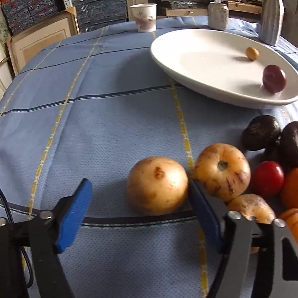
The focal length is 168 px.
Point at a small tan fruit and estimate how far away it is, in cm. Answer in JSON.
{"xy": [252, 53], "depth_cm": 22.4}
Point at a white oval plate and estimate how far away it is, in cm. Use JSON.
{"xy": [199, 63], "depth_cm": 24.3}
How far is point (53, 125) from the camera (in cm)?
20.3
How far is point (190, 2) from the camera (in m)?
0.93
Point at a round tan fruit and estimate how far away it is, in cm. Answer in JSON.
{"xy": [157, 185], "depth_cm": 10.0}
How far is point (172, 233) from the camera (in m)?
0.11
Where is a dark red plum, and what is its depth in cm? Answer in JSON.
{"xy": [274, 78], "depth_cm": 15.9}
